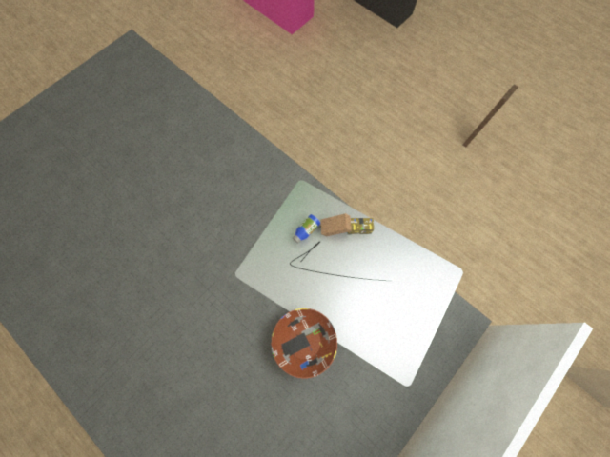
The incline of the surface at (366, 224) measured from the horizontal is 2 deg.
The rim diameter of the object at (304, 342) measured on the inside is 19.5 centimetres.
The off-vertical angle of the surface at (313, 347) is 89 deg.
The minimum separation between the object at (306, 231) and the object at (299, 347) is 22.3 centimetres.
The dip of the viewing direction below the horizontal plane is 72 deg.
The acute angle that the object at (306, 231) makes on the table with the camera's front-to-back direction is 41 deg.
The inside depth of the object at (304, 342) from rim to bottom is 5.6 centimetres.
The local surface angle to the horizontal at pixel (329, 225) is 36 deg.
